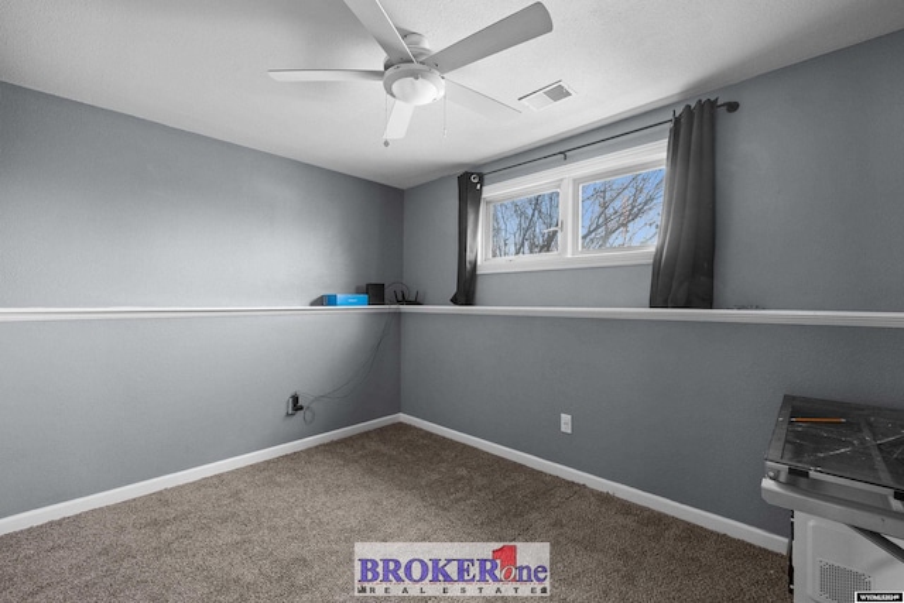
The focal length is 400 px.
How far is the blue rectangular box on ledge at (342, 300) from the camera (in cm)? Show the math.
Edges: (322, 299), (368, 299)
True size ≈ 38.6 cm
Size in the image = 368 - 322 = 46 px
Depth = focal length · true size / size in the image = 400 · 38.6 / 46 = 335.7 cm
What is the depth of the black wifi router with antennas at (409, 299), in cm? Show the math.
Edges: (395, 297), (420, 297)
True size ≈ 24.2 cm
Size in the image = 420 - 395 = 25 px
Depth = focal length · true size / size in the image = 400 · 24.2 / 25 = 387.2 cm
